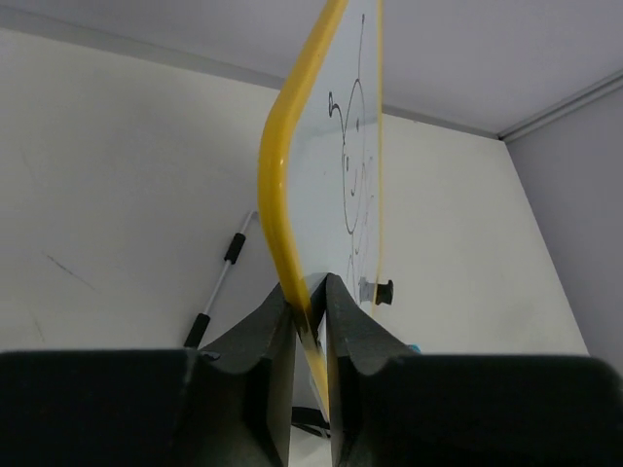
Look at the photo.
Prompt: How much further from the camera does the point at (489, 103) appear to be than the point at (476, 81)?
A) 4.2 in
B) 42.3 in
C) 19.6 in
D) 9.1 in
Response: A)

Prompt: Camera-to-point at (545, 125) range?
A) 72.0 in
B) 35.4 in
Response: B)

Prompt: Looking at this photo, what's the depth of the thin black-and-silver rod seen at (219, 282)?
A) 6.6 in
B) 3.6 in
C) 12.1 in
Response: C)

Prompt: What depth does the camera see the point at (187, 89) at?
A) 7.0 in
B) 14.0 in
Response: B)

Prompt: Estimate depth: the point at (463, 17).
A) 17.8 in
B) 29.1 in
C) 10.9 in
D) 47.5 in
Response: A)

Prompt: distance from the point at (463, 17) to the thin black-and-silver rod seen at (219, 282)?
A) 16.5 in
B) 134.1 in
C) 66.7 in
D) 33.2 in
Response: A)

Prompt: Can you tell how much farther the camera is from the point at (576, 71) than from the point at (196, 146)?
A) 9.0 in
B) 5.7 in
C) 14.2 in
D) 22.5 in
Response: C)

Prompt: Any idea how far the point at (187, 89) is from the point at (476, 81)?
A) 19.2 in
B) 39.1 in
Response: A)

